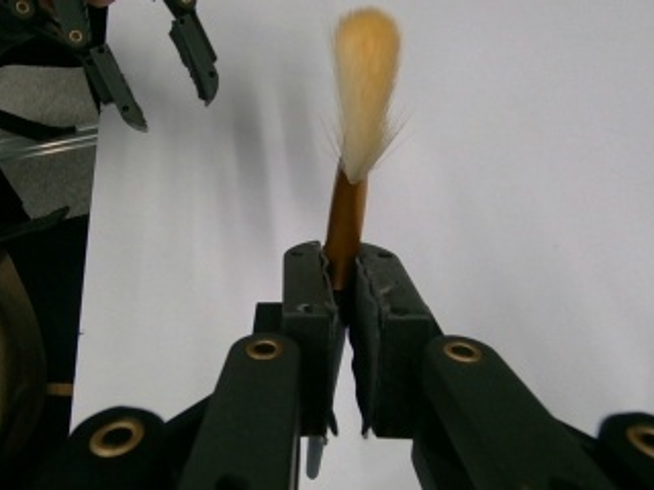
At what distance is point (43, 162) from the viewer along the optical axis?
110.8cm

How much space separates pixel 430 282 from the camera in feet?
0.890

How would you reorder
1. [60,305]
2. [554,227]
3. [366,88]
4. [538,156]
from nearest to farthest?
[366,88], [554,227], [538,156], [60,305]

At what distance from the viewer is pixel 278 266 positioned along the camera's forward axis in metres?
0.284

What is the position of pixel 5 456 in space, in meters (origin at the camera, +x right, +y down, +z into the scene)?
(-0.243, 0.160, 0.315)

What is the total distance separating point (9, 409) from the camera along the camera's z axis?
32.5 cm

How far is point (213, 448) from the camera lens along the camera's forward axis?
0.051m

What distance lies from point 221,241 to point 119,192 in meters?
0.096

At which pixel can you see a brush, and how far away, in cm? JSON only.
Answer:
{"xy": [348, 219], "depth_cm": 9.5}

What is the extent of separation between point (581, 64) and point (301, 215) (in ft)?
0.822

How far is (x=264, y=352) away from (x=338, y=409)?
18.0 cm

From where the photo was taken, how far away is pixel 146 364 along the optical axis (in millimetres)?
255

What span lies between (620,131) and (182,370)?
1.082 ft

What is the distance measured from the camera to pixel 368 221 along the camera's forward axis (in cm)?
29.7

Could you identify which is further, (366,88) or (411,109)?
(411,109)

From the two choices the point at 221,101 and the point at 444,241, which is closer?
the point at 444,241

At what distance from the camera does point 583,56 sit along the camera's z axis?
1.185 ft

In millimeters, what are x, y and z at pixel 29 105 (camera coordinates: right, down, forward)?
(-880, -415, 1239)
